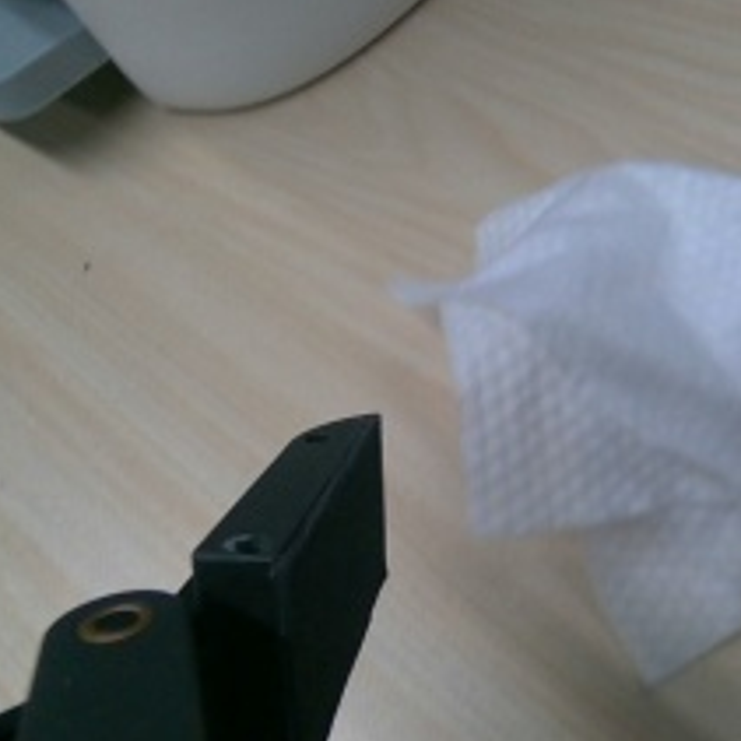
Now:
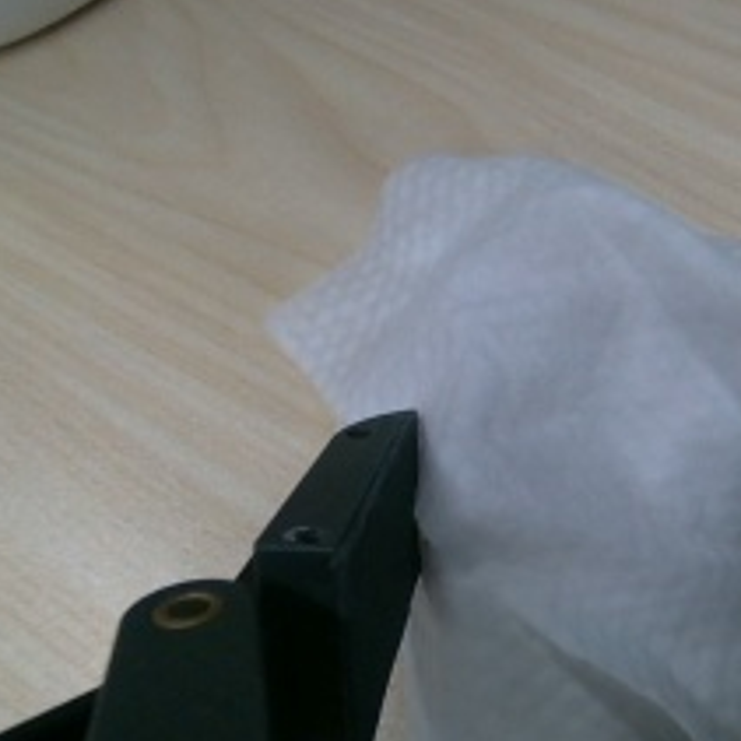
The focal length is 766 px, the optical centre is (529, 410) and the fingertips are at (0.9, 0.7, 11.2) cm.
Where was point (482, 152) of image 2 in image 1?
[602, 160]
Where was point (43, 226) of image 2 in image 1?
[301, 208]
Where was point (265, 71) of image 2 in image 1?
[451, 109]
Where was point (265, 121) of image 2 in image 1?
[452, 140]
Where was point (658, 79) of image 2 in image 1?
[728, 108]
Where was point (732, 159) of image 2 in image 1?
out of view
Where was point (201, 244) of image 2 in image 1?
[409, 216]
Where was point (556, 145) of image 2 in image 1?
[655, 152]
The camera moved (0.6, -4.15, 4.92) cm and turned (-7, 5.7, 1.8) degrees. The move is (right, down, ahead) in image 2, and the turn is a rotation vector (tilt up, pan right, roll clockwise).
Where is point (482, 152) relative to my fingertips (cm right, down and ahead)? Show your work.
Same point in image 1: (602, 160)
Lens distortion: small
Corrected for the turn = (602, 160) rotated by (7, -5.7, -1.8) degrees = (517, 52)
Shift in y = 52 - 152 = -100 px
Pixels from centre = 52 - 410 = -358 px
Depth = (focal length * move down - pixels from centre * move ahead) / shift = (766 * (-4.15) - (-358) * 4.92) / (-100) = (-3178.9 - (-1761.36)) / (-100) = -1417.54 / (-100) = 14.2 cm
Right of the camera = (x - centre x) * depth / focal length = (482 - 529) * 14.2 / 766 = -0.9 cm
Down from the camera = (y - centre y) * depth / focal length = (152 - 410) * 14.2 / 766 = -4.8 cm
From the fingertips = (right, down, depth) - fingertips = (-0.9, -4.8, 14.2) - (0.9, 0.7, 11.2) = (-1.8, -5.5, 3.0) cm
Between the fingers? no
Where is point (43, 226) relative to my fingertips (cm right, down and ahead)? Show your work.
Same point in image 1: (301, 208)
Lens distortion: small
Corrected for the turn = (301, 208) rotated by (7, -5.7, -1.8) degrees = (195, 104)
Shift in x = 195 - 43 = 152 px
Pixels from centre = 195 - 529 = -334 px
Depth = (focal length * move right - pixels from centre * move ahead) / shift = (766 * 0.6 - (-334) * 4.92) / 152 = (459.6 - (-1643.28)) / 152 = 2102.88 / 152 = 13.8 cm
Right of the camera = (x - centre x) * depth / focal length = (43 - 529) * 13.8 / 766 = -8.8 cm
Down from the camera = (y - centre y) * depth / focal length = (226 - 410) * 13.8 / 766 = -3.3 cm
From the fingertips = (right, down, depth) - fingertips = (-8.8, -3.3, 13.8) - (0.9, 0.7, 11.2) = (-9.7, -4.0, 2.6) cm
Between the fingers? no
